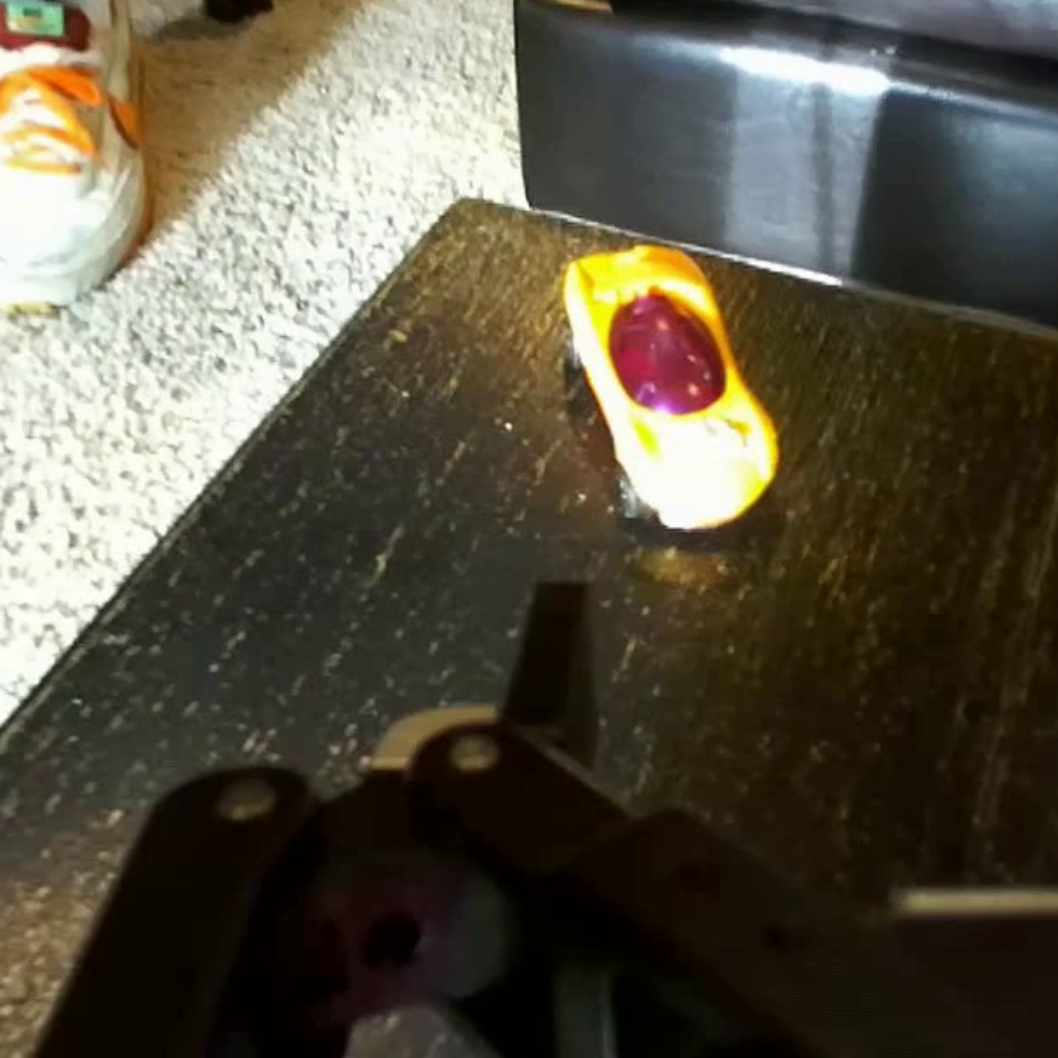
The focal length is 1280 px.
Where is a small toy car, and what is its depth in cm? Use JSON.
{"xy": [688, 423], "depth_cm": 24.5}
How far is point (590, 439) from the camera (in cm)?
26.4
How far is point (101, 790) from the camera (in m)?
0.205
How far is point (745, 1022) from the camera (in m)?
0.078
